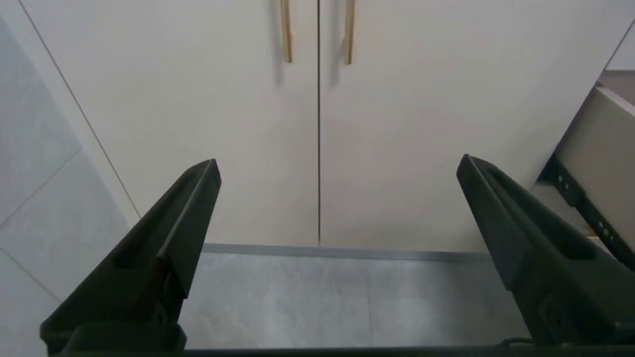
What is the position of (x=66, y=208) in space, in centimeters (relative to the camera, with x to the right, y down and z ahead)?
(-41.1, 4.6, 53.1)

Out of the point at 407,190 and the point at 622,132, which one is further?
the point at 407,190

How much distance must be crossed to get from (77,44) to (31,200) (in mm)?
238

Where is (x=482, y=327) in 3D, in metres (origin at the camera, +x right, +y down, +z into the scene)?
(0.355, 0.312, 0.683)

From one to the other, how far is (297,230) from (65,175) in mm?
417

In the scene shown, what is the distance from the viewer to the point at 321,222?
26.04 inches

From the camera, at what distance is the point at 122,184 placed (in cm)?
61.7

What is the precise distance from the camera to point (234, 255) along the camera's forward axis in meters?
0.802

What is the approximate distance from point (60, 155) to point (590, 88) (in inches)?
31.45

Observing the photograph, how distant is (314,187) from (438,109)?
9.80 inches

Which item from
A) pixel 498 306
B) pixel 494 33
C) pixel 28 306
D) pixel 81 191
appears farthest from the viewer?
pixel 498 306

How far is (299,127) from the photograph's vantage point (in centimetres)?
51.0

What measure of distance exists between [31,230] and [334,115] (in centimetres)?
48.1

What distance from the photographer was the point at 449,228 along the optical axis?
0.656 metres

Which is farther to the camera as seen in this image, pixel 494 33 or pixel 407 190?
pixel 407 190

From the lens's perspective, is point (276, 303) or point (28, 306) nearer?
point (28, 306)

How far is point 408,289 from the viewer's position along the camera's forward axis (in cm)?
73.9

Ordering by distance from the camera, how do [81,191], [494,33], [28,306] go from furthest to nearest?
1. [81,191]
2. [28,306]
3. [494,33]

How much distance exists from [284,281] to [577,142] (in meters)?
0.617

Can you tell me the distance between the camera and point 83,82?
0.479 m

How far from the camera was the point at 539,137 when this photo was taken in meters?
0.502

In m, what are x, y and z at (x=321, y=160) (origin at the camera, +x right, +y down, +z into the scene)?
(0.010, -0.036, 0.553)

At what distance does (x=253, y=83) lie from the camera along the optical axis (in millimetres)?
464
